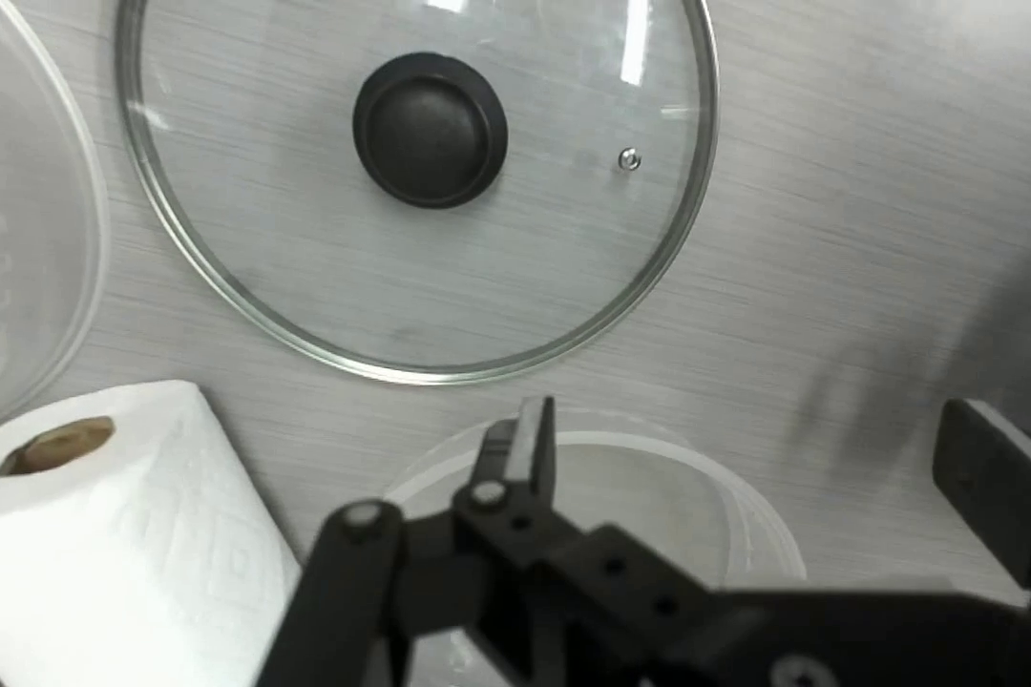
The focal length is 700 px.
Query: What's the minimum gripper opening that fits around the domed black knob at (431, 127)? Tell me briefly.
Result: The real width of the domed black knob at (431, 127) is roughly 5.5 cm.
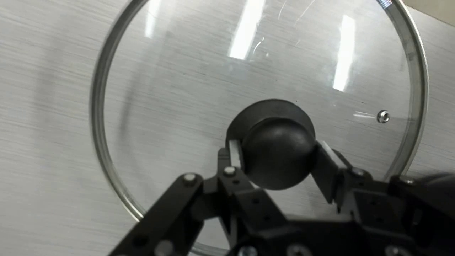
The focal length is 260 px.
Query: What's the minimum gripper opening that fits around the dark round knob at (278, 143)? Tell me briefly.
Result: The real width of the dark round knob at (278, 143) is roughly 4.0 cm.
